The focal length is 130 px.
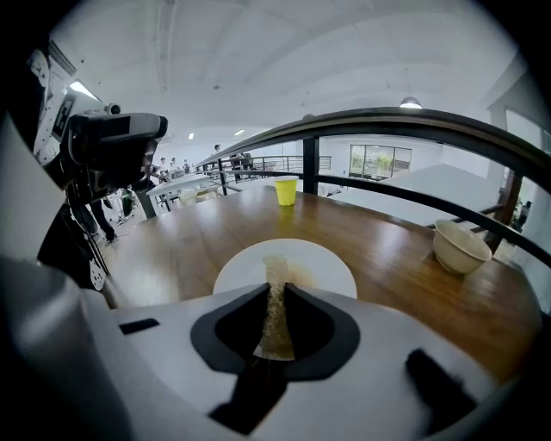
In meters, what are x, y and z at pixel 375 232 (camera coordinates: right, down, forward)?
(0.192, 0.023, 0.223)

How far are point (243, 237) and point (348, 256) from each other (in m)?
0.184

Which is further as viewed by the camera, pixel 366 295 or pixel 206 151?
pixel 206 151

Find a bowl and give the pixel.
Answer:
(460, 246)

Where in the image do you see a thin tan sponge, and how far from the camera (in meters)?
(275, 319), 0.095 meters

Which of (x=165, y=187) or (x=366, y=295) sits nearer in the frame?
(x=366, y=295)

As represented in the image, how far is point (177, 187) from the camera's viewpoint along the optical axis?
144.6 cm

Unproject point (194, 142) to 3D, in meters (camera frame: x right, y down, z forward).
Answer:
(-3.387, -3.107, 4.127)

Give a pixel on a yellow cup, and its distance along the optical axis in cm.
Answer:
[286, 190], 35.7 cm

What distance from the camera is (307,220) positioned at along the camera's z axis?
11.36 inches

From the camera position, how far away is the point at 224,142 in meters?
4.434

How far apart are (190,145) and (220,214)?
5.867m

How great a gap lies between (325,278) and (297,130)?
56.4 centimetres

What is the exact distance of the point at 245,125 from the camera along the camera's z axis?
4047mm

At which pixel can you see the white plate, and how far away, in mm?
(328,269), 148 mm

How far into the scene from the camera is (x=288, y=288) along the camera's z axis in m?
0.098

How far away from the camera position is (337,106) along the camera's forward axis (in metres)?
3.617

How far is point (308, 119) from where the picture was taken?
42.4 centimetres

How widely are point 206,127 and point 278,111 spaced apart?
2.715 meters

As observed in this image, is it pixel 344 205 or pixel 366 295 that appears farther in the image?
pixel 344 205

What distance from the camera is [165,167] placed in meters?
3.924

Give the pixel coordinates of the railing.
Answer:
(405, 121)
